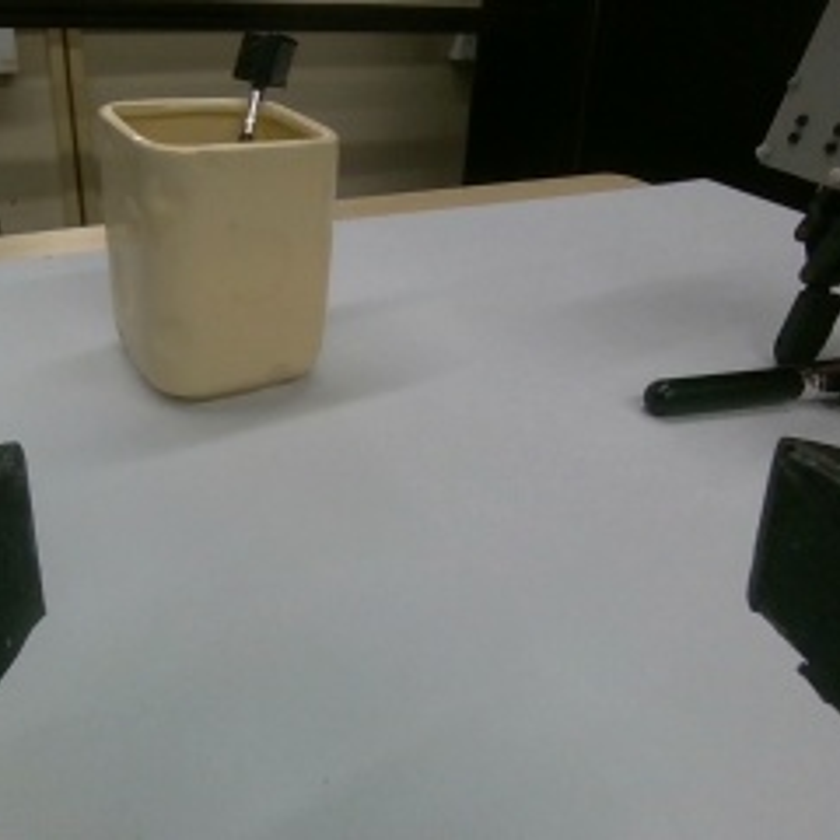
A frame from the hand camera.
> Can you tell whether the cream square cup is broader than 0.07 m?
Yep
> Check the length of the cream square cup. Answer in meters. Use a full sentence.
The length of the cream square cup is about 0.133 m.
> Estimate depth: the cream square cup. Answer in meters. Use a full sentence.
The distance from the camera to the cream square cup comes out to 0.280 m.
